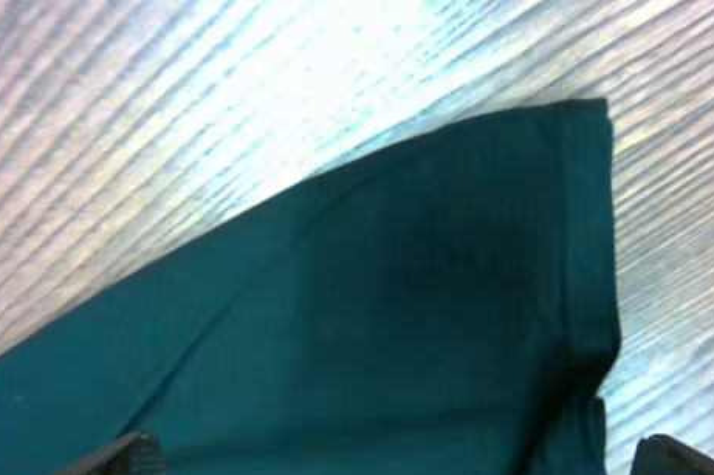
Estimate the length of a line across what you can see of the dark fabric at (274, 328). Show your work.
Actual span ≈ 26.3 cm
Opposite edges: (44, 328), (617, 328)
Span in pixels = 617 - 44 = 573 px
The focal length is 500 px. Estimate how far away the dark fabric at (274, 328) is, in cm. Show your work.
Depth = focal length × actual span / span in pixels = 500 × 26.3 / 573 = 22.9 cm
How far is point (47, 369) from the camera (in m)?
0.239
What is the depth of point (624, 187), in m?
0.207
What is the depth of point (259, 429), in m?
0.244
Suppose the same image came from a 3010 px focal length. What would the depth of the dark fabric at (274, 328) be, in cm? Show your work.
Depth = focal length × actual span / span in pixels = 3010 × 26.3 / 573 = 138.2 cm
